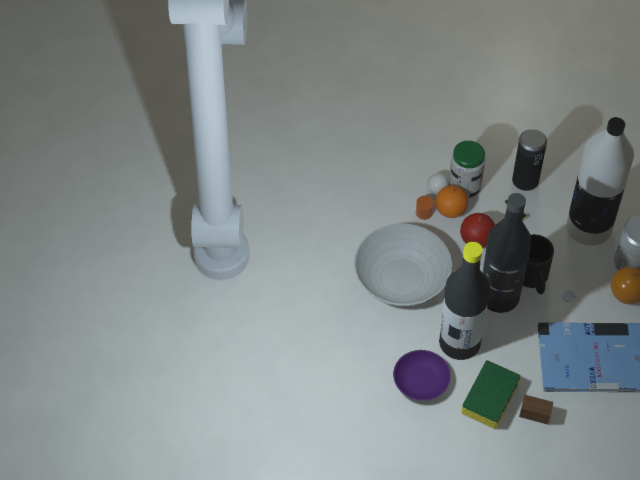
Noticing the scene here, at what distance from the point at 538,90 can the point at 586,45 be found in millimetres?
169

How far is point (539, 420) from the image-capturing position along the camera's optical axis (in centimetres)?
225.6

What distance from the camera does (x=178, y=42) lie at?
2788mm

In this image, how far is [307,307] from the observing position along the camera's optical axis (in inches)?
94.63

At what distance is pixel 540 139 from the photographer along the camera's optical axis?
244.8cm

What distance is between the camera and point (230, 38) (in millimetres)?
2271

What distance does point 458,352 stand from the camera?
231.3cm

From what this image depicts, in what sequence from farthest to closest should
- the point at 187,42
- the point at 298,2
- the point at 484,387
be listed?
the point at 298,2, the point at 484,387, the point at 187,42

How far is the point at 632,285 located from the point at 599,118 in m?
0.45

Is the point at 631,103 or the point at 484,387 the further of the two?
the point at 631,103

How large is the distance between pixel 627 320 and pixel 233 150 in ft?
2.77

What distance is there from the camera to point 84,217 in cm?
252.9

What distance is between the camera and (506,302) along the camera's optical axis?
7.744ft

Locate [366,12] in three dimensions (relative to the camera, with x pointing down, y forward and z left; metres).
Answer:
(-0.498, 2.828, -0.102)

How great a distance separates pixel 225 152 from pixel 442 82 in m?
0.65

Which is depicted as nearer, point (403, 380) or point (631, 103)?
point (403, 380)

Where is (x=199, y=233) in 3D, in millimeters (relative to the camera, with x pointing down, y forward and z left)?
(-12, 2348, 219)
